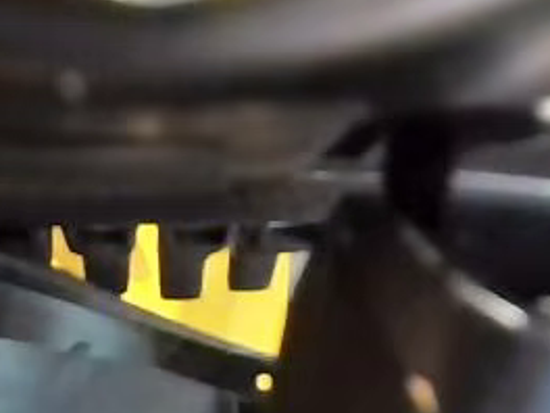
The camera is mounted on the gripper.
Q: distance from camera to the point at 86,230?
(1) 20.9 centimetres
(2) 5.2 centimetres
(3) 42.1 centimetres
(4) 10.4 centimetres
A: 4
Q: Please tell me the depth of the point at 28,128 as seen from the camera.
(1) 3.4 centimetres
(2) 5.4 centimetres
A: 2
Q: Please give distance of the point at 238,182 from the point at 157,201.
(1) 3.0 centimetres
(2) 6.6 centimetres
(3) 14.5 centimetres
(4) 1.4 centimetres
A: 4
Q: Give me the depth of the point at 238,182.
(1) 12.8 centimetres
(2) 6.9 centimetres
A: 2
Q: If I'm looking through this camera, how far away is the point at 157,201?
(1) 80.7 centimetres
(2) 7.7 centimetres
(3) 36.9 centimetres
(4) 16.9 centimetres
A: 2
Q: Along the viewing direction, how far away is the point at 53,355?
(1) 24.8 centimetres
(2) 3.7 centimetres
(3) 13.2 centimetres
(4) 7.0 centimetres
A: 3
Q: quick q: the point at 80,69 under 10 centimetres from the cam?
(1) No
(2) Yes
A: 2
